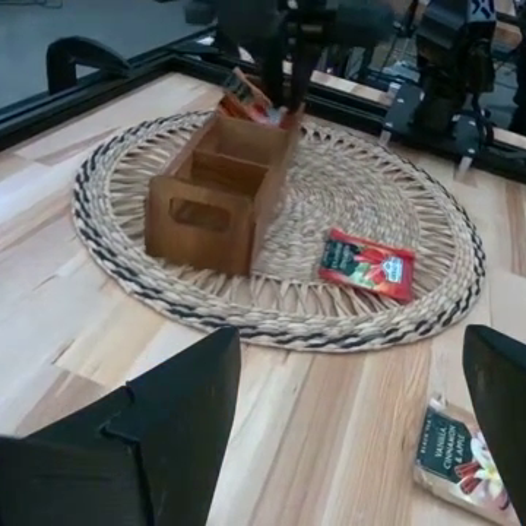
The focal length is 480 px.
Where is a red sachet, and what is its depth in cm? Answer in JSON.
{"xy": [366, 265], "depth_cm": 38.9}
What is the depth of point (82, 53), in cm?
54.0
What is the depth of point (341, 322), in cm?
33.7
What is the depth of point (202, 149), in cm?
40.0
